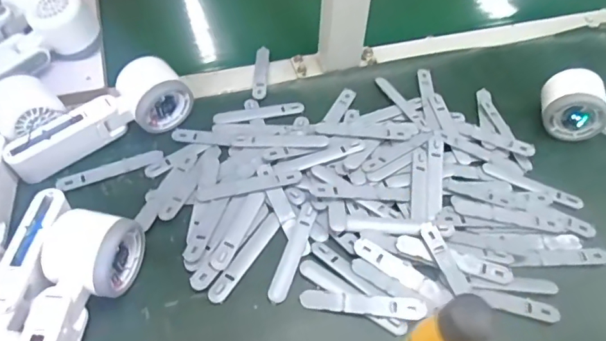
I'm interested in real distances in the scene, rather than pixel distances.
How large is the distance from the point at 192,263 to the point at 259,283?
5.7cm

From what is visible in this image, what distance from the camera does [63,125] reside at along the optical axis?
422 millimetres

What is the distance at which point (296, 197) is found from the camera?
424 mm

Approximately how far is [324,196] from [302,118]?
107mm

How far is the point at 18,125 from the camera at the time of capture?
41.4 cm

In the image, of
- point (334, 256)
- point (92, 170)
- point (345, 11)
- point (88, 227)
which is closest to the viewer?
point (88, 227)

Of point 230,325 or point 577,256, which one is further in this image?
point 577,256

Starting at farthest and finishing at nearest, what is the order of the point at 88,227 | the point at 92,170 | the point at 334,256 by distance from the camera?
the point at 92,170
the point at 334,256
the point at 88,227

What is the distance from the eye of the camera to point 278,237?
402mm

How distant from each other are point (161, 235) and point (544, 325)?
317 millimetres

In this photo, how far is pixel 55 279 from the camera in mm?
337

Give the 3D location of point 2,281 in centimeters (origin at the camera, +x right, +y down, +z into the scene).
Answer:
(-20.7, 7.7, 32.3)

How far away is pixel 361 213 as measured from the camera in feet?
1.355

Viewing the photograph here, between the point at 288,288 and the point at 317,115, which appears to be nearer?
the point at 288,288

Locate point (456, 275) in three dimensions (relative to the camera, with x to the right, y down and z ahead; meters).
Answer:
(0.123, 0.085, 0.377)

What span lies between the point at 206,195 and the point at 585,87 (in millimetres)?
393

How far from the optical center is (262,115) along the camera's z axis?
1.606 ft

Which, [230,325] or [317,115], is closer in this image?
[230,325]

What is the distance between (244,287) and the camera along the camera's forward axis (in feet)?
1.232

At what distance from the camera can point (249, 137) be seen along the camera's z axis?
0.456 meters

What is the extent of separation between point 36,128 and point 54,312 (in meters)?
0.184

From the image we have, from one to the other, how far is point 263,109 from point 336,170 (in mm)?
113

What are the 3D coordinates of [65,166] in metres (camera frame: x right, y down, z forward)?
(-0.218, -0.004, 0.431)
